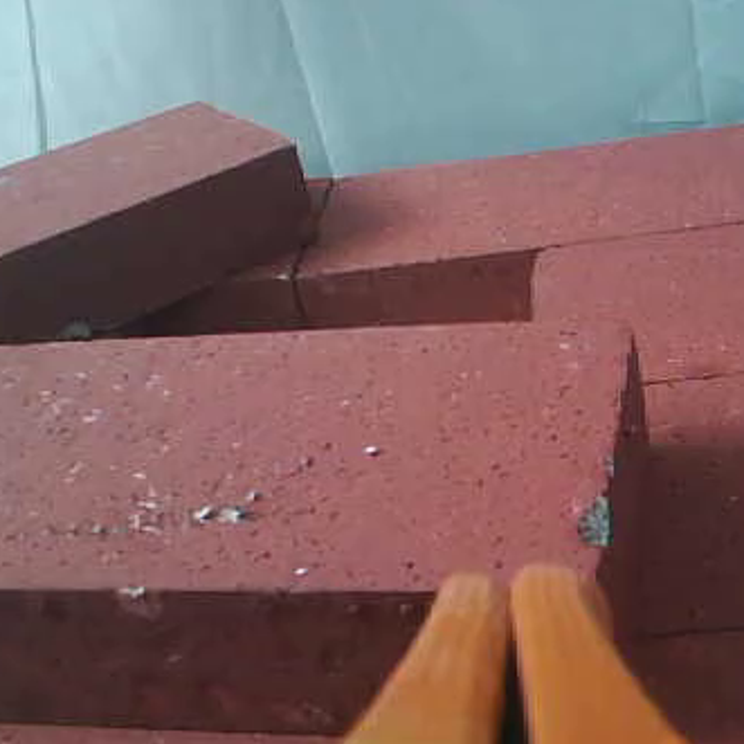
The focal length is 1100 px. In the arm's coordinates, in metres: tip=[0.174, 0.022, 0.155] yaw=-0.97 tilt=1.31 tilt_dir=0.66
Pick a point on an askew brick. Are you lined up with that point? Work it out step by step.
Askew brick: at (234, 464)
Going straight down, the gripper lands: below the picture
Error right in the picture ~ -0.093 m
Error up in the picture ~ 0.150 m
Picture right, in the arm's axes = (cos(yaw), sin(yaw)) = (cos(-0.97), sin(-0.97)) = (0.565, -0.825)
Picture up, in the arm's axes = (-sin(yaw), cos(yaw)) = (0.825, 0.565)
Move = error right * picture right + error up * picture up = -0.093 * (0.565, -0.825) + 0.150 * (0.825, 0.565) = (0.071, 0.161) m
Target = tip + move = (0.174, 0.022) + (0.071, 0.161) = (0.245, 0.183) m
Length of the move = sqrt(0.071**2 + 0.161**2) = 0.176 m
Lined up (within 0.02 m)? 0.176 >= 0.02, so no
